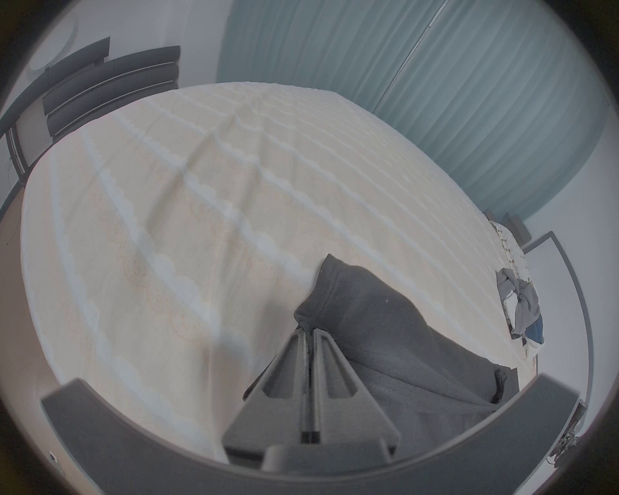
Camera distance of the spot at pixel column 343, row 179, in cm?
25 centimeters

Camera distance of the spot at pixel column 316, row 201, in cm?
20 centimeters

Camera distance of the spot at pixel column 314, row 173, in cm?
23 centimeters

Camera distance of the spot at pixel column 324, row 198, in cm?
21 centimeters

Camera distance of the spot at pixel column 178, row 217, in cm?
12 centimeters

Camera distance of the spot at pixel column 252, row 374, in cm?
9 centimeters

